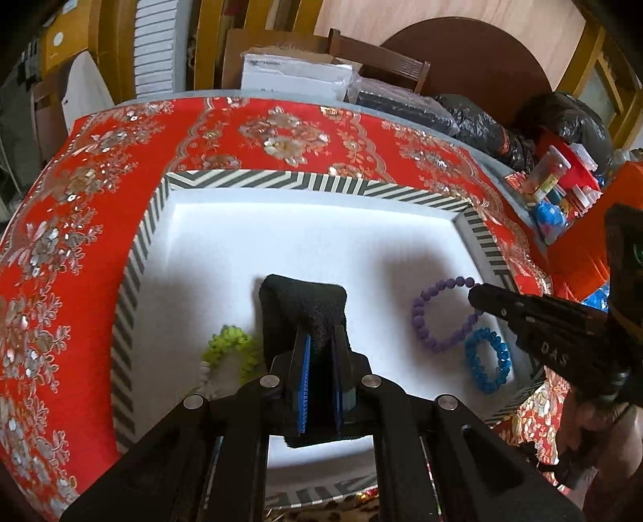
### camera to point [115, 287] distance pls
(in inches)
5.6 in

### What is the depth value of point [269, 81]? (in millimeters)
437 mm

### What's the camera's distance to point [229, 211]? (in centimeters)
20.1 cm

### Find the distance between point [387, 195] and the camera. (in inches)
9.2 in

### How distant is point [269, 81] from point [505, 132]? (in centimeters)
86.4 cm

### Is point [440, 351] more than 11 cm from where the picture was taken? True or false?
True

